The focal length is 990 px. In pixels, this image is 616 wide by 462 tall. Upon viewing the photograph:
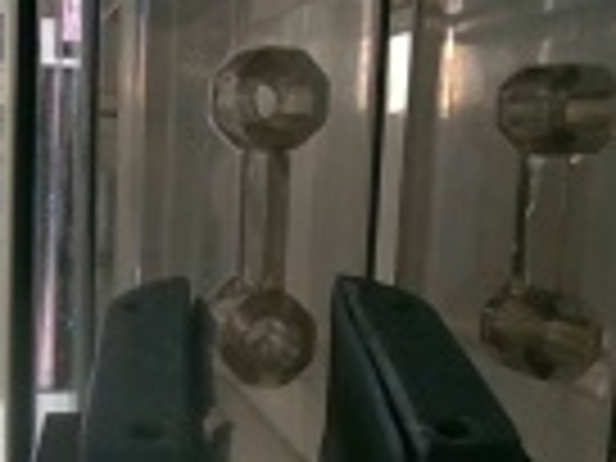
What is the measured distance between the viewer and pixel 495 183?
99 mm

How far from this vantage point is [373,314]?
0.296ft

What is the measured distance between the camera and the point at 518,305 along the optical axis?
9.8 centimetres

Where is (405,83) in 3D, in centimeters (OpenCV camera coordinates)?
(0.9, -1.4, 9.6)

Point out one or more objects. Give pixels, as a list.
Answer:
- dumbbell-shaped drawer handle (264, 201)

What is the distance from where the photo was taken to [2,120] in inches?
48.05

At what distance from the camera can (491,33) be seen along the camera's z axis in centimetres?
9.7

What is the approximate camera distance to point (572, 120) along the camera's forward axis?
0.095 m

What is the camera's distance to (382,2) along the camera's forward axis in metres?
0.095

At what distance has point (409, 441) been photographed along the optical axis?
0.251 feet
